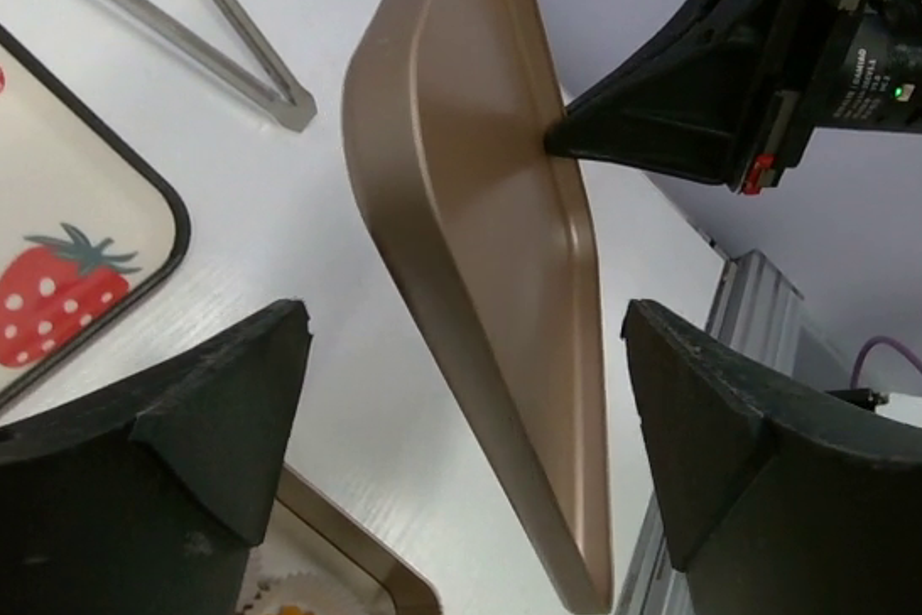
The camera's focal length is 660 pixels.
Question: Would the left arm have the shorter reach to the strawberry-print tray near (65,227), if arms stood at the photo's left and right edges?
Answer: Yes.

Question: Pushing the strawberry-print tray near (65,227) leftward: does that bring it nearer the image centre?
Answer: No.

